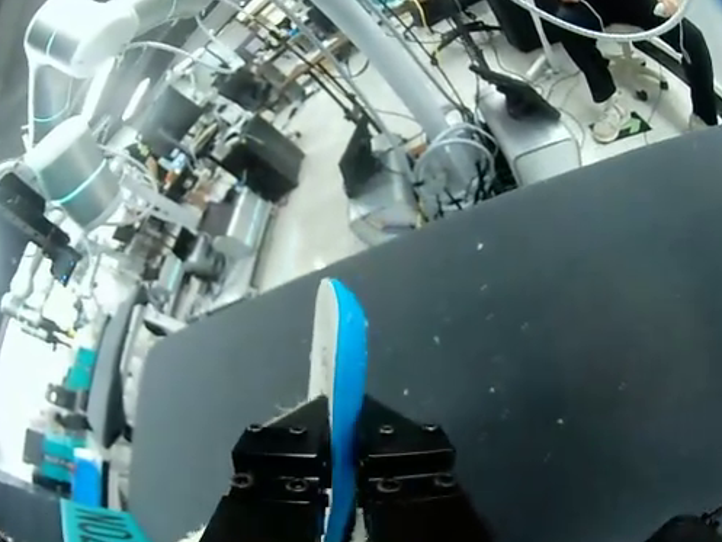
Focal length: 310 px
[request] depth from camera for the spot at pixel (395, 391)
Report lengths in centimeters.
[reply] approximately 17.6 centimeters
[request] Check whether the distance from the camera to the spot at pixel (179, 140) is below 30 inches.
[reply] nope
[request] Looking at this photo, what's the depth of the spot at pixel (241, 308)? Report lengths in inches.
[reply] approximately 13.5 inches
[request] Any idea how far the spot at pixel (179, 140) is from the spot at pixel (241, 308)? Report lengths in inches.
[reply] approximately 82.0 inches
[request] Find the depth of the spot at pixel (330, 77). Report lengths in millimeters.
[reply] approximately 1089 millimeters
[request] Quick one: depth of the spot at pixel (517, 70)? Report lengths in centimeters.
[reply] approximately 131.2 centimeters
